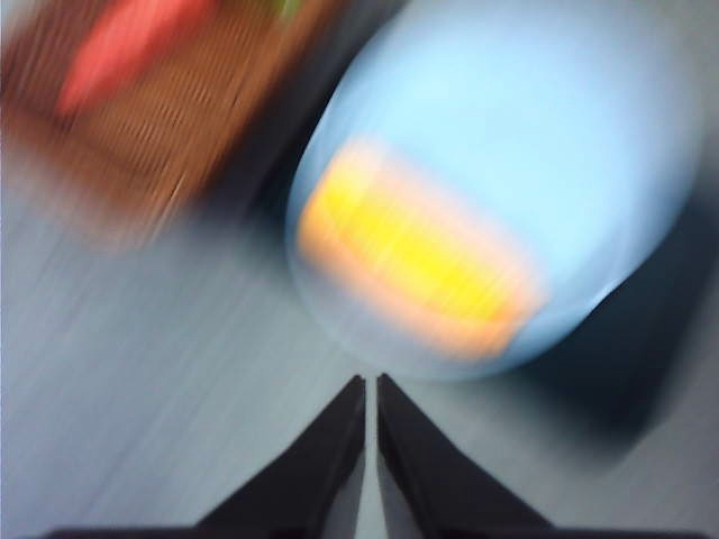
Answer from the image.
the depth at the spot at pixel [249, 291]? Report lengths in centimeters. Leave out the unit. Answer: 31.7
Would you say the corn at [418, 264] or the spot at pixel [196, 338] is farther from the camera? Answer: spot at pixel [196, 338]
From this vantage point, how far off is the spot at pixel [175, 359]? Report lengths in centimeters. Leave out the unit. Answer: 30.9
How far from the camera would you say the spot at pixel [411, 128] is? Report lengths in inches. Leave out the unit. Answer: 13.1
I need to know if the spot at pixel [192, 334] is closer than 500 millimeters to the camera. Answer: Yes
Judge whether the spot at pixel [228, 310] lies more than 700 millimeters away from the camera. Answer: No
